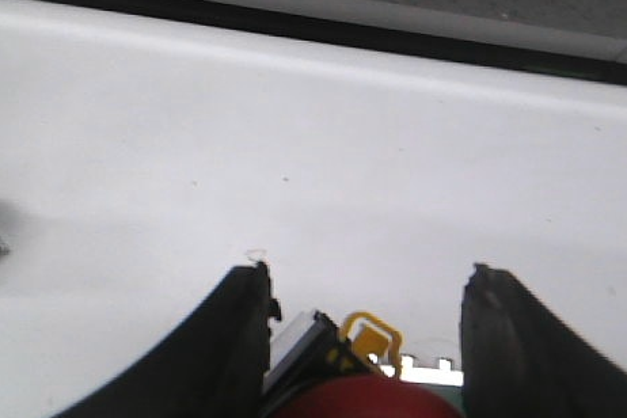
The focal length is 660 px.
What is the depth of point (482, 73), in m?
0.366
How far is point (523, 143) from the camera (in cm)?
35.7
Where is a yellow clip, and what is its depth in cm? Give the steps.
Location: (380, 339)
Opposite edges: (344, 323), (401, 357)
Size in pixels = sqrt((401 - 344)^2 + (357 - 323)^2) = 66 px
Real size: about 3.1 cm
Depth = focal length * real size / size in pixels = 660 * 3.1 / 66 = 31.0 cm
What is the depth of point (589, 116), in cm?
36.8
